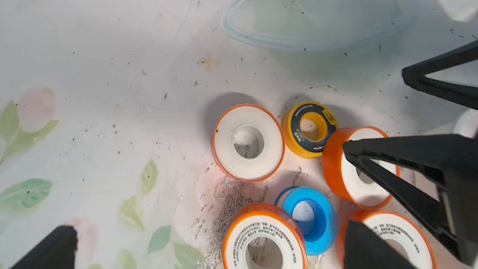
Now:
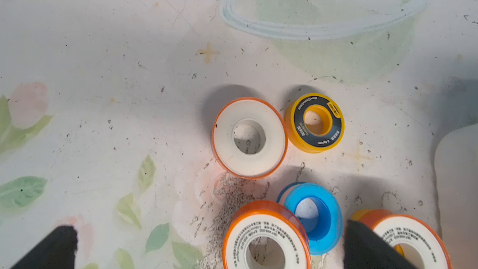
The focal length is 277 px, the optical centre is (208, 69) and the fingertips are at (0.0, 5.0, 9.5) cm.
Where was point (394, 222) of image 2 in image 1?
[379, 219]
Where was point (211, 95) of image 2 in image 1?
[212, 102]
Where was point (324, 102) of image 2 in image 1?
[319, 109]
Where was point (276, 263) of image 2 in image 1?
[274, 264]
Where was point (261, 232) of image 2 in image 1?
[260, 232]
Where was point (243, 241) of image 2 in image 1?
[242, 241]
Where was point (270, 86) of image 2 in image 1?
[268, 94]
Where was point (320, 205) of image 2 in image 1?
[316, 208]
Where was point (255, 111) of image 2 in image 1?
[254, 117]
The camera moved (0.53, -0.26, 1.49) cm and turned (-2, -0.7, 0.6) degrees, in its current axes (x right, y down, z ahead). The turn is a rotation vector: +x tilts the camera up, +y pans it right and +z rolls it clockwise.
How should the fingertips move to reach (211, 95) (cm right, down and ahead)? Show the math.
Match in image 1: (212, 102)
Lens distortion: small
Corrected for the turn = (212, 102) rotated by (2, 0.7, -0.6) degrees = (216, 92)
Shift in x = 216 − 211 = 5 px, too small to triangulate
Estimated depth ≈ 29.7 cm
Right of the camera ≈ 0.3 cm
Down from the camera ≈ 2.6 cm
Offset = (right, down, depth) − fingertips = (0.3, 2.6, 29.7) − (0.0, 5.0, 9.5) = (0.3, -2.4, 20.2) cm
Between the fingers? no
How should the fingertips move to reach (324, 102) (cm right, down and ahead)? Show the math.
Match in image 1: (319, 109)
Lens distortion: small
Corrected for the turn = (319, 109) rotated by (2, 0.7, -0.6) degrees = (323, 98)
Shift in y = 98 − 102 = -4 px, too small to triangulate
Estimated depth ≈ 28.2 cm
Right of the camera ≈ 11.8 cm
Down from the camera ≈ 3.1 cm
Offset = (right, down, depth) − fingertips = (11.8, 3.1, 28.2) − (0.0, 5.0, 9.5) = (11.8, -1.9, 18.7) cm
Between the fingers? no
